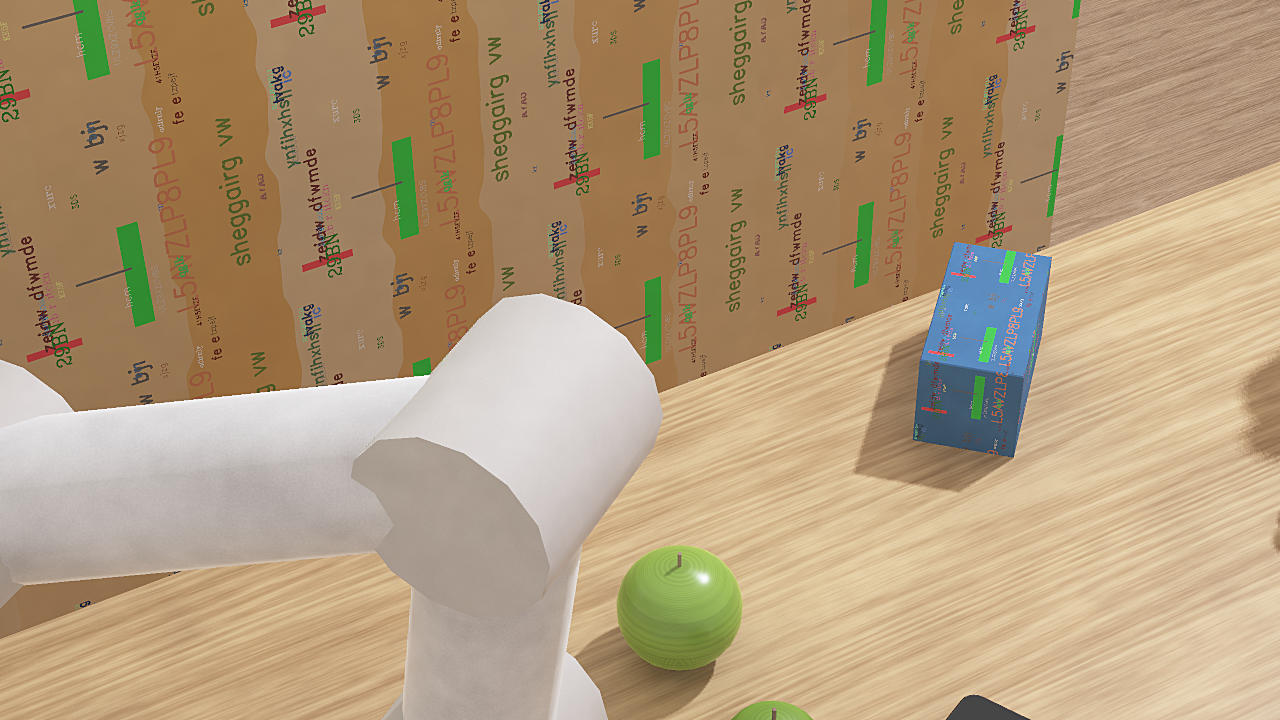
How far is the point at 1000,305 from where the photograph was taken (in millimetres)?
1557

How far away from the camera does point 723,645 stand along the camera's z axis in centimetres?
137.4

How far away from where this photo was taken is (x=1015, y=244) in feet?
7.209

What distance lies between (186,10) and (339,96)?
0.486 feet

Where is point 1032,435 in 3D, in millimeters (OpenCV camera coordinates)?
(265, 51, 1562)

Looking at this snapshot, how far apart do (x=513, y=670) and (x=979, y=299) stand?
1.908ft

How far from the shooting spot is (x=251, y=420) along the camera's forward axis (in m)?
1.034

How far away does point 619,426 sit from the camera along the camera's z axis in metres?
1.028

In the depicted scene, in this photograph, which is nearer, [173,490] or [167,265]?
[173,490]

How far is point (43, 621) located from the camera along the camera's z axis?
185.4 centimetres

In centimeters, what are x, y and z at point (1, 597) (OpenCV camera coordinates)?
(-29.3, 10.9, 106.3)

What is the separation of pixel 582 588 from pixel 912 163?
739 mm

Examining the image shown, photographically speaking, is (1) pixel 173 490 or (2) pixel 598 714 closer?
(1) pixel 173 490

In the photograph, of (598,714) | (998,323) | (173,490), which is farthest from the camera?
(998,323)

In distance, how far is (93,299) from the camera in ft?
5.579

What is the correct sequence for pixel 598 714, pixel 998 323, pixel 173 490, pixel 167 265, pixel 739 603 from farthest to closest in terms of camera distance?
pixel 167 265, pixel 998 323, pixel 739 603, pixel 598 714, pixel 173 490

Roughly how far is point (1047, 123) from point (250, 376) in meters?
0.779

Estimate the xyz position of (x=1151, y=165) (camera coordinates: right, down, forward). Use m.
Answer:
(0.761, -0.289, 3.444)

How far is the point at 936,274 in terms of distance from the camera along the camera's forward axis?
85.20 inches

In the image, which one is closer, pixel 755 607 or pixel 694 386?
pixel 755 607

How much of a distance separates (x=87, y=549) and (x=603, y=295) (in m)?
0.954

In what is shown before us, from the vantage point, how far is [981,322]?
1543 mm

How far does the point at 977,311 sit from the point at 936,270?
61.3cm
